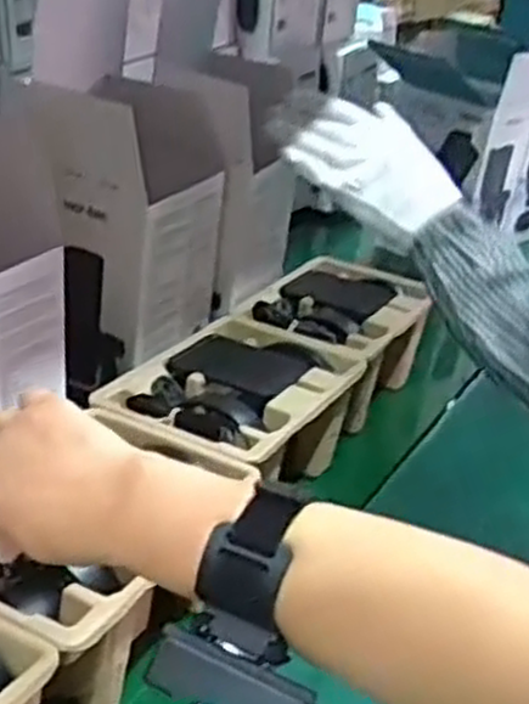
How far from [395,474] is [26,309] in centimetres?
45.5

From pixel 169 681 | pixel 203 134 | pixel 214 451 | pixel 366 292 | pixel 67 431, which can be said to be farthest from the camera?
pixel 366 292

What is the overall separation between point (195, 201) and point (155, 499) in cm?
46.6

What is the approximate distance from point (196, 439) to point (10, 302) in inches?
6.42

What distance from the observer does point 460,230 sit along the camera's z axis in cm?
78.3

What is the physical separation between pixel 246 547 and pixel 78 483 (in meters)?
0.088

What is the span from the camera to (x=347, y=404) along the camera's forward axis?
0.865 m

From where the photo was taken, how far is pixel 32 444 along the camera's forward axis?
44.5cm

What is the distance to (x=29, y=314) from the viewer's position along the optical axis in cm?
62.7

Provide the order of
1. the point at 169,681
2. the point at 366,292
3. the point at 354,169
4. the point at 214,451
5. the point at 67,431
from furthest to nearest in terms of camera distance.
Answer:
the point at 366,292 → the point at 354,169 → the point at 214,451 → the point at 67,431 → the point at 169,681

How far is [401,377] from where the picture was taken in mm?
1062

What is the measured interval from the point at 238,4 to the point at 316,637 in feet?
4.139

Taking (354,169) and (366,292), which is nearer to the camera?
(354,169)

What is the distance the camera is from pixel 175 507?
39.3 cm

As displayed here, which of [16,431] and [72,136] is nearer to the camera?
[16,431]

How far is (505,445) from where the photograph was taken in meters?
0.855

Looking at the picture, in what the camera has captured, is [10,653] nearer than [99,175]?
Yes

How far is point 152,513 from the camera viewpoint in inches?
15.53

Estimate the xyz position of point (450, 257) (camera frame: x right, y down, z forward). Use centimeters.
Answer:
(14.2, -7.0, 76.8)

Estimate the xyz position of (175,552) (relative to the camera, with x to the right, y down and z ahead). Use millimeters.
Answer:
(-37, 82, 385)

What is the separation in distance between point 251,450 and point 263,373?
5.03 inches

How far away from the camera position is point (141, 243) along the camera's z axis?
0.776 metres

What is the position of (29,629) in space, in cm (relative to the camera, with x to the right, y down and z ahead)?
(-12.3, 14.4, 47.8)
